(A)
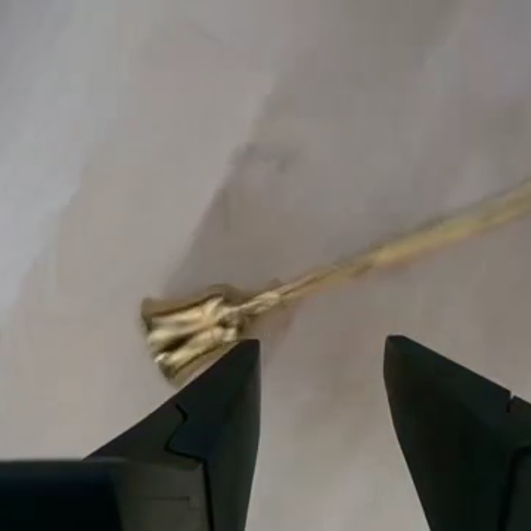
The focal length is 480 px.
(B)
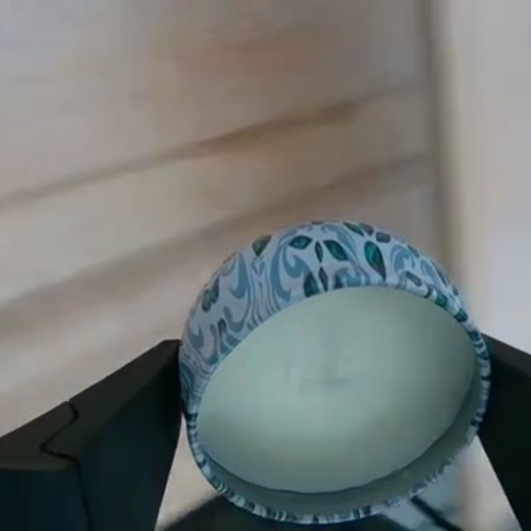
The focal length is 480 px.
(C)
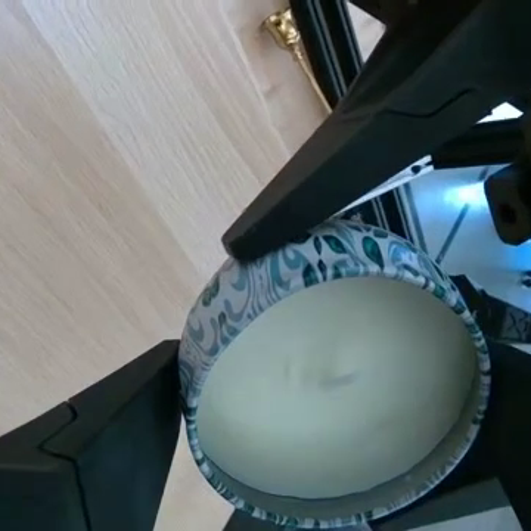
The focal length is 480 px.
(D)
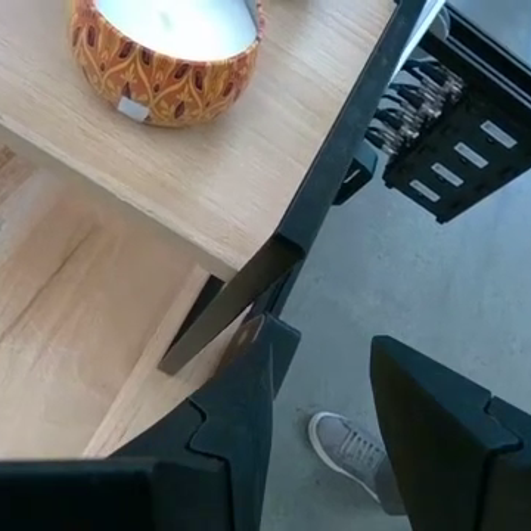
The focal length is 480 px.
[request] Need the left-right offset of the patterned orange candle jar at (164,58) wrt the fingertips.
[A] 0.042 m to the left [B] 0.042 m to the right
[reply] [A] 0.042 m to the left
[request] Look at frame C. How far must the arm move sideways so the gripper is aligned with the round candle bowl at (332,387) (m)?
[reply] 0.002 m to the right.
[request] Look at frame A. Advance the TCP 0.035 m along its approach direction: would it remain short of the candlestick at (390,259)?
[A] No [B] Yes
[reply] [B] Yes
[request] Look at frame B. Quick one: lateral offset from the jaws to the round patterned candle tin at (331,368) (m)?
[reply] 0.001 m to the right.
